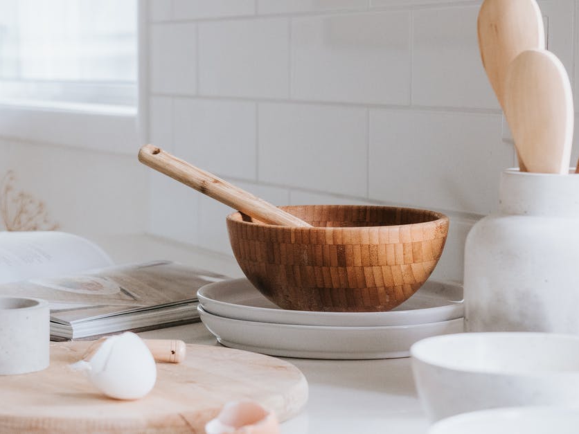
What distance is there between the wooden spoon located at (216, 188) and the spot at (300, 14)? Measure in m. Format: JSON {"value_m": 0.49}
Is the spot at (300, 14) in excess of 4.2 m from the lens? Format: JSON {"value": false}
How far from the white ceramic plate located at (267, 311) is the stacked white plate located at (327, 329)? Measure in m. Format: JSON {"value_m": 0.05}
